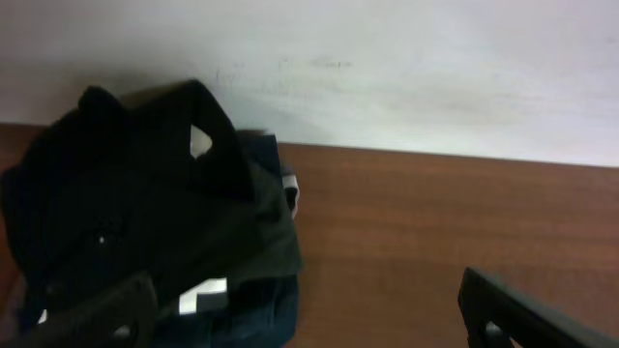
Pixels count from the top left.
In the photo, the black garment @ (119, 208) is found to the left of the gripper.
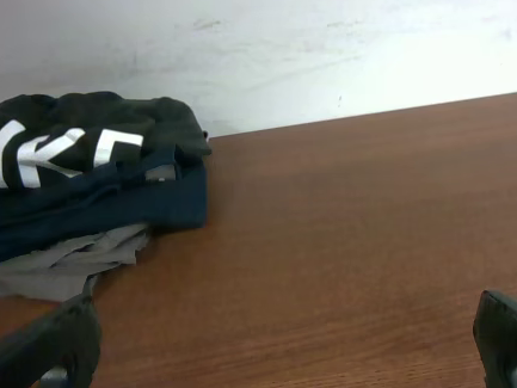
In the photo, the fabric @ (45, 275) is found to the left of the gripper.
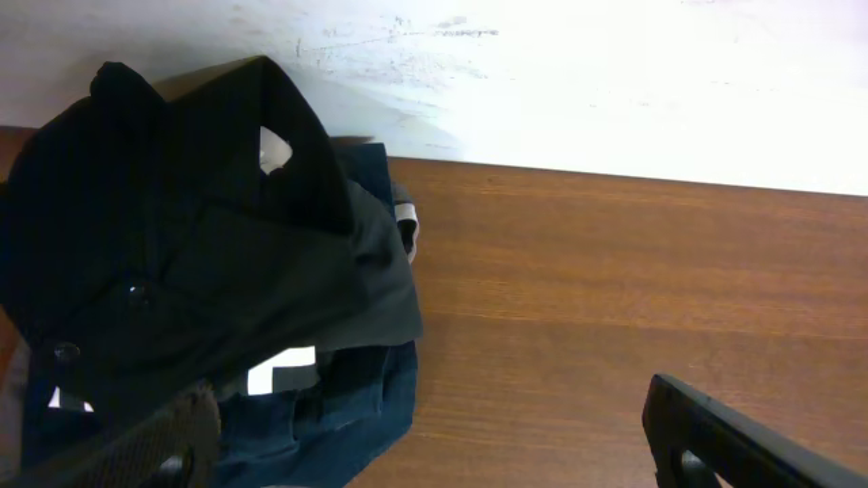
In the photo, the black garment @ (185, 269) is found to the left of the gripper.
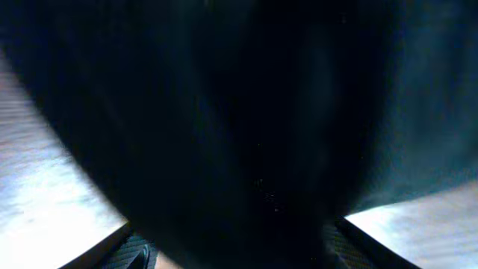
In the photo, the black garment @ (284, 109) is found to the right of the gripper.
